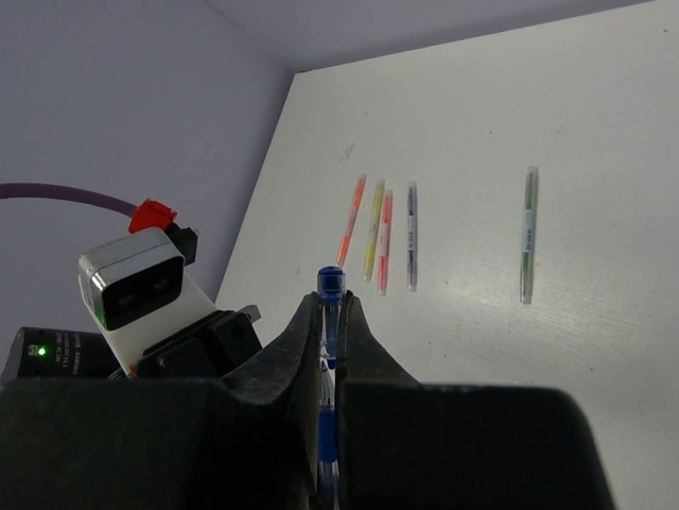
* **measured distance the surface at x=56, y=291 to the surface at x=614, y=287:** 30.9 inches
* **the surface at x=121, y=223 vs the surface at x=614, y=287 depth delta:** 13.4 inches
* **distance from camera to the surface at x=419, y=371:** 19.5 inches
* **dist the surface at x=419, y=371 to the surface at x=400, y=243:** 6.7 inches
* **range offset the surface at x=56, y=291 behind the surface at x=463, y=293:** 7.6 inches
